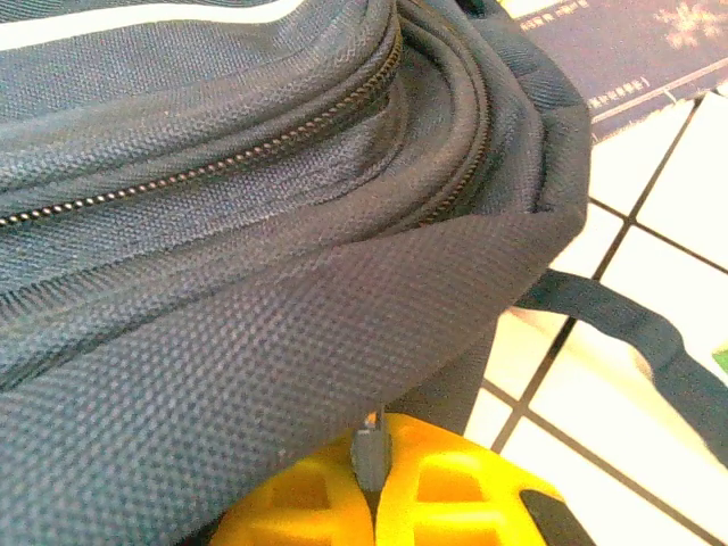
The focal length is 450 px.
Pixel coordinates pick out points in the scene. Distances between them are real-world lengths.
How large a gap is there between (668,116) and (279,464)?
0.827 ft

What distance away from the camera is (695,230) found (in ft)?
0.634

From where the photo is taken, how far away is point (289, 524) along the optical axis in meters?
0.058

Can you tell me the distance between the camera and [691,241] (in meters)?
0.191

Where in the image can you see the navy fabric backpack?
[286, 296]

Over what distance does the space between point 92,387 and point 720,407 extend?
0.184 m

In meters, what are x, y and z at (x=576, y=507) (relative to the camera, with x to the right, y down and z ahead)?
(0.071, 0.076, 0.148)

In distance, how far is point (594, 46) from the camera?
24.3 centimetres

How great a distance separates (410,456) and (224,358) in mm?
34

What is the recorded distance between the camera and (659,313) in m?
0.176

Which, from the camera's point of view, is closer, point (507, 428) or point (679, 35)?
point (507, 428)

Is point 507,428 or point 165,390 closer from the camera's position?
point 165,390

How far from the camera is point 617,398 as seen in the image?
0.534ft

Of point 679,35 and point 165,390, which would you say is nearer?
point 165,390

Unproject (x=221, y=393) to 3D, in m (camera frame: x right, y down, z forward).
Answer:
(-0.020, 0.016, 0.063)

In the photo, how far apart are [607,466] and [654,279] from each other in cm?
8.0

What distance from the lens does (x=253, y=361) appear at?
0.067 m

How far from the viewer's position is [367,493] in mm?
66
